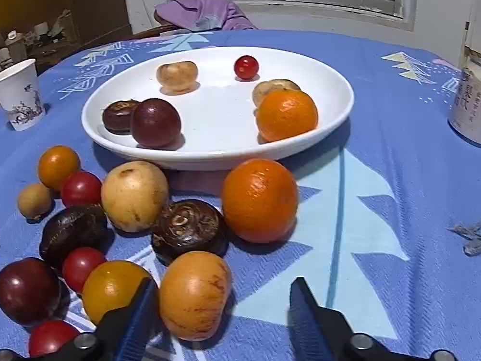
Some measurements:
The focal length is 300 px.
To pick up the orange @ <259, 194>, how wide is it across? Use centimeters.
4.1 cm
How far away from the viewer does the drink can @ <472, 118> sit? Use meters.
0.223 m
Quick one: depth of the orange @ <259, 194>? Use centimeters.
14.8 cm
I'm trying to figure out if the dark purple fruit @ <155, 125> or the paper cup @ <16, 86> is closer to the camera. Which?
The dark purple fruit
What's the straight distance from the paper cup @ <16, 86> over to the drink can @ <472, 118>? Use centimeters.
53.5 cm
